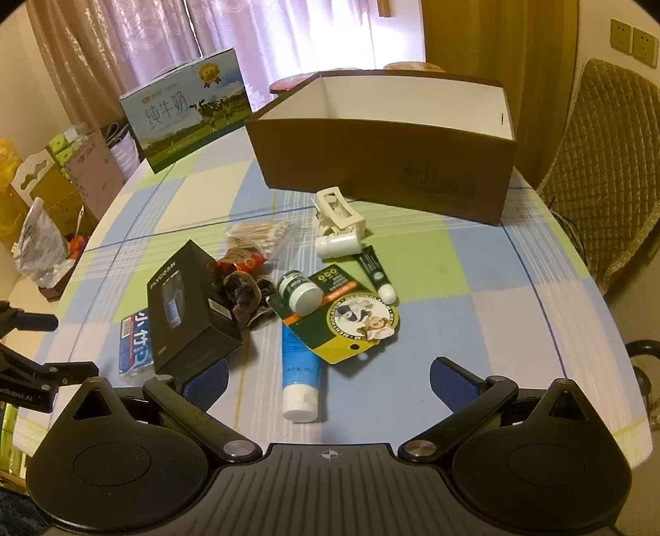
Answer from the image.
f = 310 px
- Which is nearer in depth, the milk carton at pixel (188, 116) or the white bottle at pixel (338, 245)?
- The white bottle
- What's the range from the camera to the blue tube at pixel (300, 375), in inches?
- ~9.3 in
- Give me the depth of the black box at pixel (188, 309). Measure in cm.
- ~25.5 cm
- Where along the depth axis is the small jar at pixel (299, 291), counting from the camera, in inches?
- ~10.7 in
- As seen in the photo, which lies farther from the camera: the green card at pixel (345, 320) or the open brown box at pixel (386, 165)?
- The open brown box
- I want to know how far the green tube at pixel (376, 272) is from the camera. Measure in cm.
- ~30.7 cm
